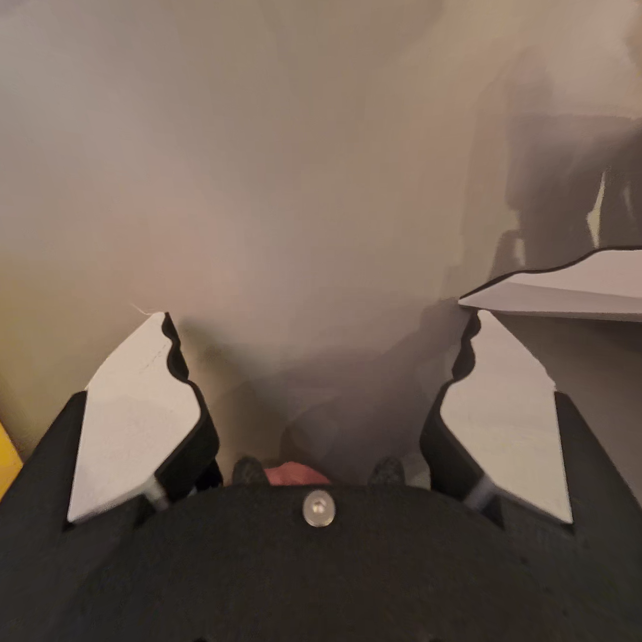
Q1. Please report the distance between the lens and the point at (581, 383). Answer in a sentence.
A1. Seen from the camera, the point at (581, 383) lies at a depth of 12.7cm.

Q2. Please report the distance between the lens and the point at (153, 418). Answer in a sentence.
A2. Seen from the camera, the point at (153, 418) lies at a depth of 6.9cm.

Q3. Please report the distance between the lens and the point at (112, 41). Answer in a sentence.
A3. Seen from the camera, the point at (112, 41) lies at a depth of 15.5cm.

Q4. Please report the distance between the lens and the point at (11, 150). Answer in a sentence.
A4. Seen from the camera, the point at (11, 150) lies at a depth of 15.0cm.

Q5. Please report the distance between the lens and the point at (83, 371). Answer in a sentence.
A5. Seen from the camera, the point at (83, 371) lies at a depth of 13.6cm.

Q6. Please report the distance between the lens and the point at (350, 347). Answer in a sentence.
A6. Seen from the camera, the point at (350, 347) lies at a depth of 13.3cm.

